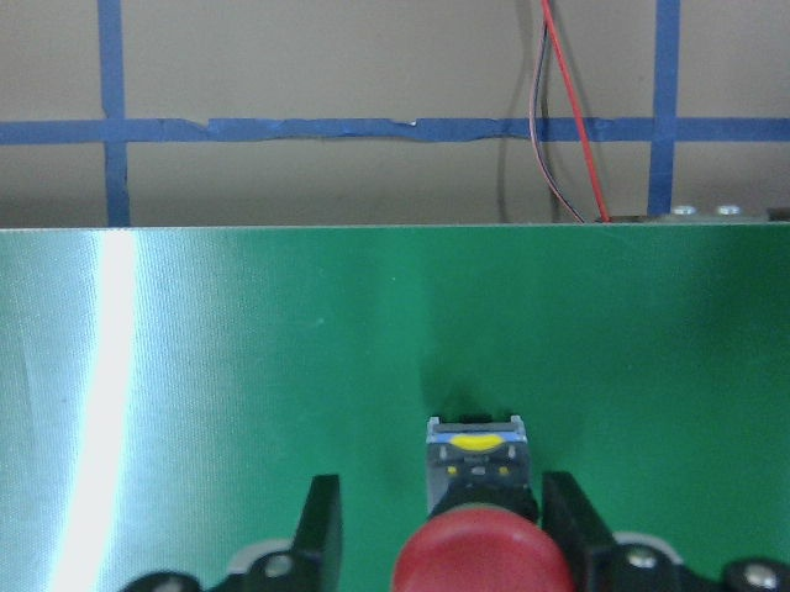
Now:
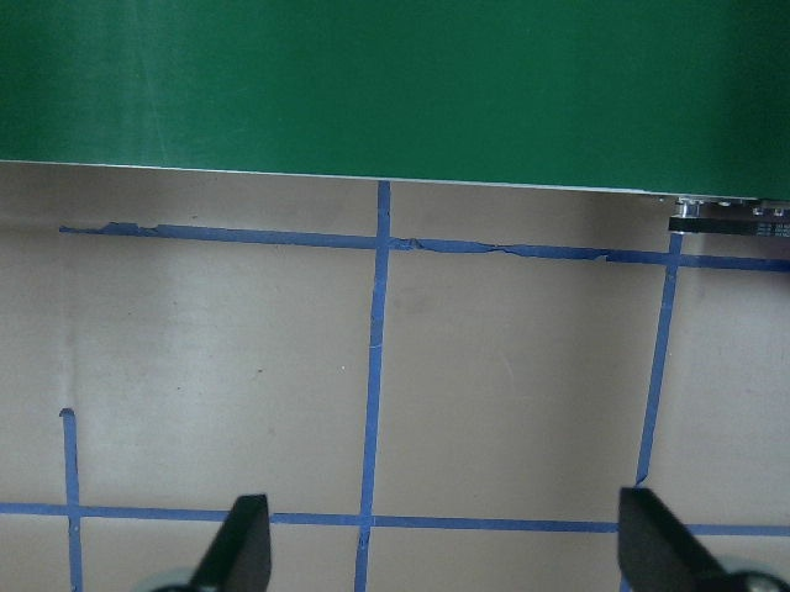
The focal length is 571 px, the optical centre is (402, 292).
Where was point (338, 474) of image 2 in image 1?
out of view
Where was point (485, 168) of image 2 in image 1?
out of view
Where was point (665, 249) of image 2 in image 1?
out of view
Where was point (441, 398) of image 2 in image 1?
out of view
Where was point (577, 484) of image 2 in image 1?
out of view
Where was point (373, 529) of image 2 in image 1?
out of view
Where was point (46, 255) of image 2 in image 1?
out of view
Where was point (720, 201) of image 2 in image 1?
out of view
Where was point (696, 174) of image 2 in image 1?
out of view
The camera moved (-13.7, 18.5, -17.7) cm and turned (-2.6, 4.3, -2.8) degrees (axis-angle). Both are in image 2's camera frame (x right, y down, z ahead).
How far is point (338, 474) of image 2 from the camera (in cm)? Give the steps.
In image 1: out of view, so can't triangulate
Estimated depth ~ 48.2 cm
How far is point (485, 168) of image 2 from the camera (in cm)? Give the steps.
In image 1: out of view, so can't triangulate
Estimated depth ~ 37.4 cm
